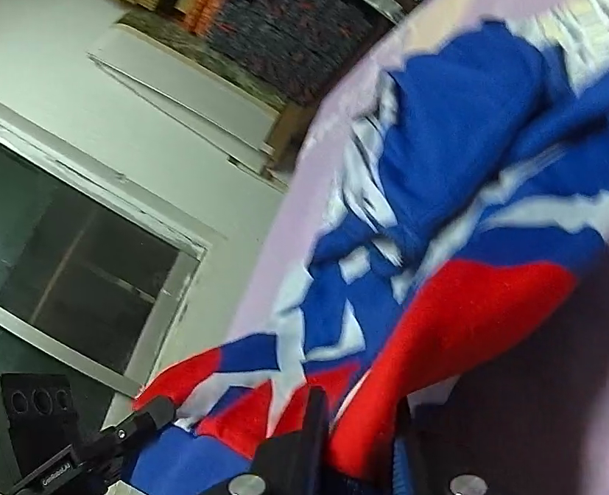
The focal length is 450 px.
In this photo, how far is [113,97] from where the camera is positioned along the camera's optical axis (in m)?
1.525

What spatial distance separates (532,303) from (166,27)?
192.3 cm

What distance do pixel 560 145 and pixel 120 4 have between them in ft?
6.466

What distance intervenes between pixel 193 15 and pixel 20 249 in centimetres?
109.8

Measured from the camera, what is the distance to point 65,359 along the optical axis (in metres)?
1.279

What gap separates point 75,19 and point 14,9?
307 millimetres

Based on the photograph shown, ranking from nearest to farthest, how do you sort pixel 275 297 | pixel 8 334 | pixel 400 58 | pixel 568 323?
pixel 568 323 → pixel 275 297 → pixel 400 58 → pixel 8 334

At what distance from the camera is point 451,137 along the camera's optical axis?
318 mm

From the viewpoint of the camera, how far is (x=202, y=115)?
63.72 inches

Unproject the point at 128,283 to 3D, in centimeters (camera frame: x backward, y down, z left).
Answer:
(-148.1, 11.4, 60.9)

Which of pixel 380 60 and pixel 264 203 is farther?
pixel 264 203

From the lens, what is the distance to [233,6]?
155.1 centimetres

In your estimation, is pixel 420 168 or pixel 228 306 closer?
pixel 420 168

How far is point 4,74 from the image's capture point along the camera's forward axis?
134.3 centimetres

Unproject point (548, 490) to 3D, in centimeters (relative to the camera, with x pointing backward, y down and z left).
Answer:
(-14.0, 9.4, -9.4)

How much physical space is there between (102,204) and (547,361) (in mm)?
1590

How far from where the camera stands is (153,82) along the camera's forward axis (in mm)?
1563

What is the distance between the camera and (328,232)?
0.467 meters

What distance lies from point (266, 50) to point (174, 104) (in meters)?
0.414

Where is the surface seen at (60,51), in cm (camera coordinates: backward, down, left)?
(-146.9, -77.2, 96.2)

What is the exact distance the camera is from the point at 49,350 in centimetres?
126.2

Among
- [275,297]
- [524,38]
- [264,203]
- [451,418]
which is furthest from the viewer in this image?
[264,203]

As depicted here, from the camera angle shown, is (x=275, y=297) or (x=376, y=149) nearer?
(x=376, y=149)
